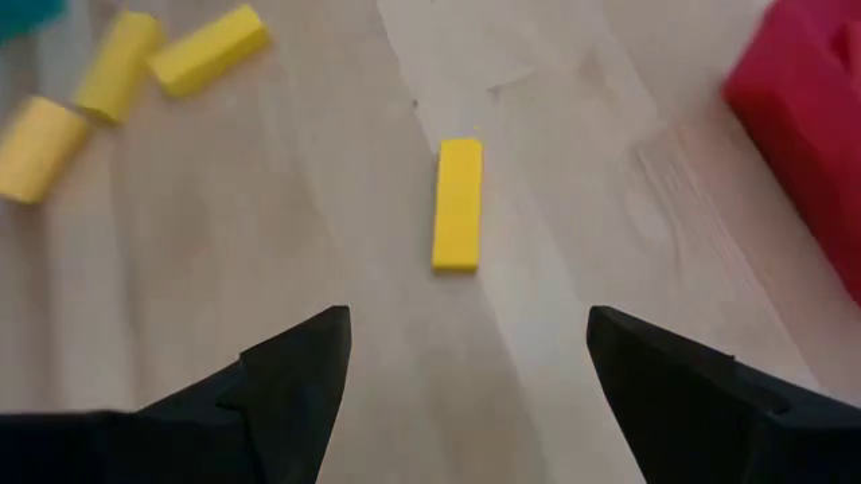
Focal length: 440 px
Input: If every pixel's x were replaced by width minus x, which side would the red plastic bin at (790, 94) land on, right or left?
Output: Left.
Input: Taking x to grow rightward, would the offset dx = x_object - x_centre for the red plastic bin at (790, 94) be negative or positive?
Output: Positive.
